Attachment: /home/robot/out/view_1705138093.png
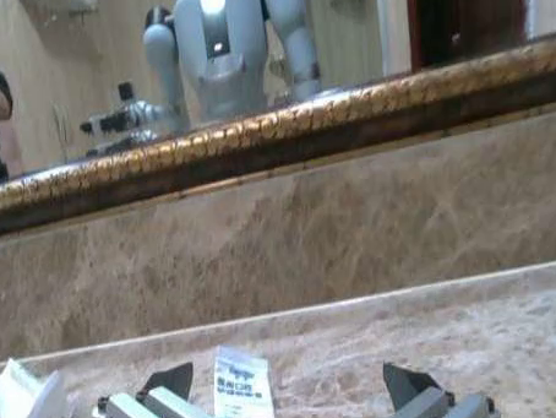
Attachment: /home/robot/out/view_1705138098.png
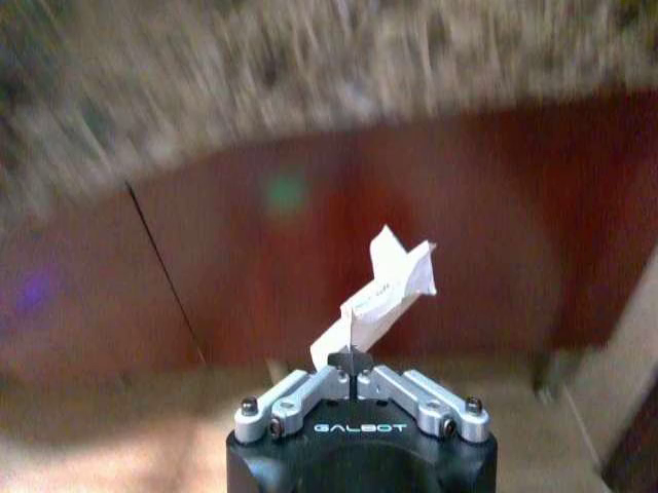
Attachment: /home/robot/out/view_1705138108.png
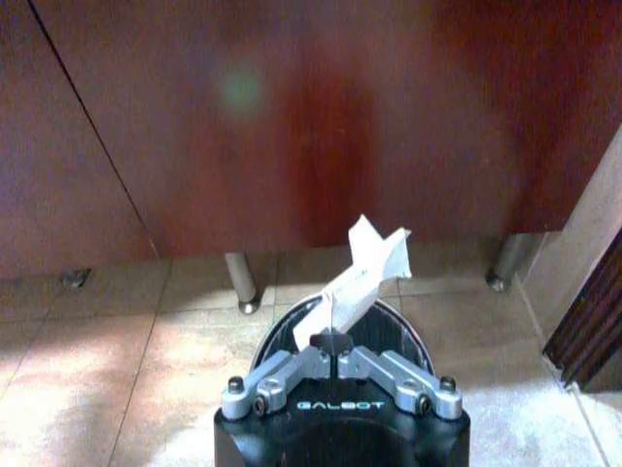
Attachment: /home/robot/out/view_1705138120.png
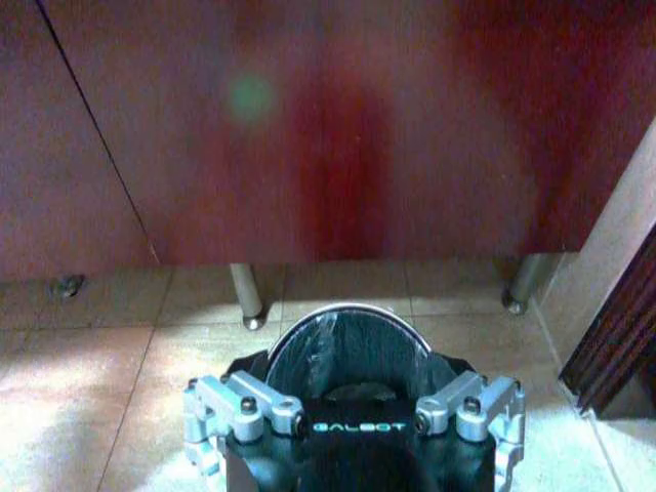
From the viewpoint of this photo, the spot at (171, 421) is 26.0 in away.
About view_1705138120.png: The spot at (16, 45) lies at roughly 16.2 in from the camera.
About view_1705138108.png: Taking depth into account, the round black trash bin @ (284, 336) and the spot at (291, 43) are 11.5 in apart.
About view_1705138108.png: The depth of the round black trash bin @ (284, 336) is 17.6 in.
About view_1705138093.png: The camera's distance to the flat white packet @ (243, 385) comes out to 13.4 in.
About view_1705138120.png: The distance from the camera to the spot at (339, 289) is 32.3 in.
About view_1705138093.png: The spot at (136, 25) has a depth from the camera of 103.0 in.
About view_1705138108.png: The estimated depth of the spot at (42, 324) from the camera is 32.5 in.
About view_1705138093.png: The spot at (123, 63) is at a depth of 108.4 in.
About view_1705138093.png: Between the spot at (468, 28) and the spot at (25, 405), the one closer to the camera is the spot at (25, 405).
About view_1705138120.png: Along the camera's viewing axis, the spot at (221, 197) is 20.8 in out.
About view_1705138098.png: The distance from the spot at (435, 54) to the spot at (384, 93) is 2.3 in.
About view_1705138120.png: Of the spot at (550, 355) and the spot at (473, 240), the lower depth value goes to the spot at (473, 240).
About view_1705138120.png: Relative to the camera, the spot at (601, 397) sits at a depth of 22.2 in.
